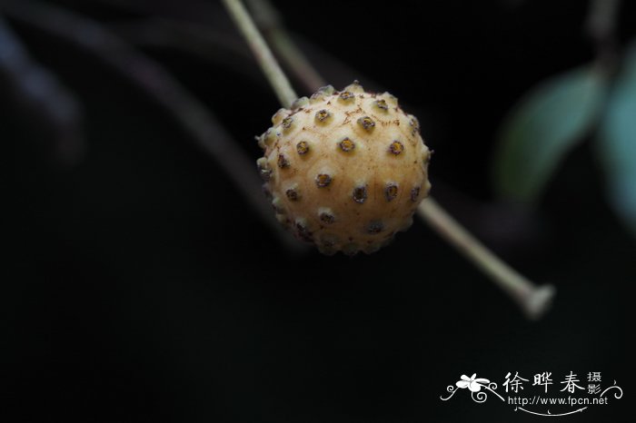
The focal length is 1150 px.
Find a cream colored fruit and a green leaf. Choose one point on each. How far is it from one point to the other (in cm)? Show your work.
Cream colored fruit: pixel (344, 169), depth ≈ 13.3 cm
Green leaf: pixel (544, 132), depth ≈ 20.0 cm
Gap across the image ≈ 3.7 cm
Depth gap = 20.0 − 13.3 = 6.7 cm
Total distance = √(gap across the image² + depth gap²) = √(3.7² + 6.7²) = 7.7 cm
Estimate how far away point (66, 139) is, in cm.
20.2
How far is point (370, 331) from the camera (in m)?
0.244
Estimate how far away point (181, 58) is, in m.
0.242
